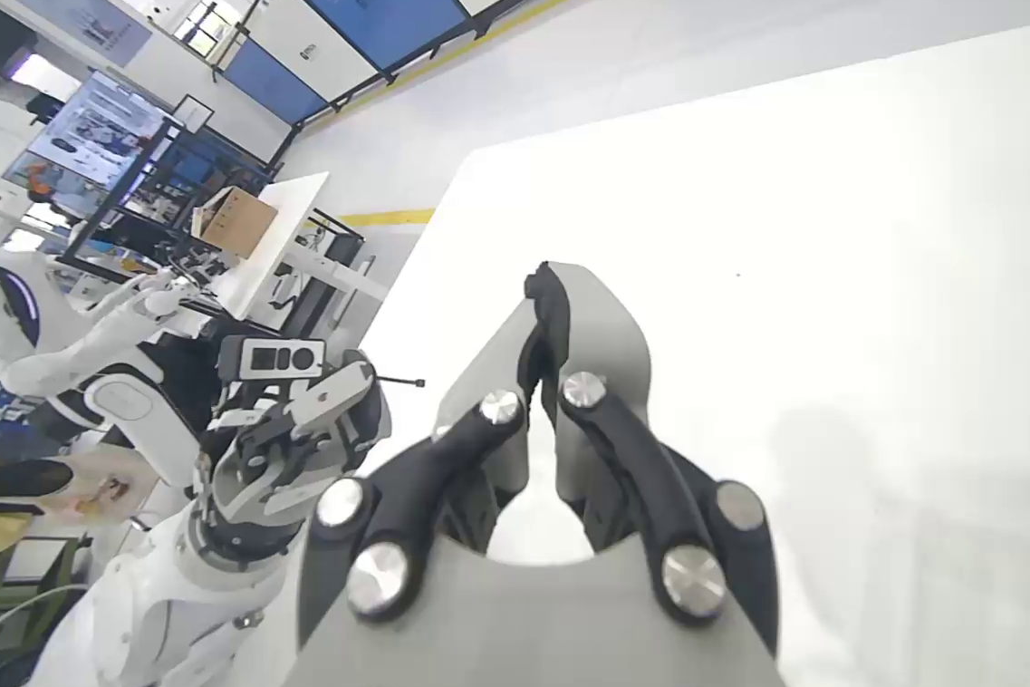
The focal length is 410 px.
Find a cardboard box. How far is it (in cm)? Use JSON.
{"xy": [232, 222], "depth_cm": 144.8}
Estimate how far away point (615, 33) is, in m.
1.91
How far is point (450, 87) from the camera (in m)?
2.75
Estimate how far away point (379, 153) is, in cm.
302.8
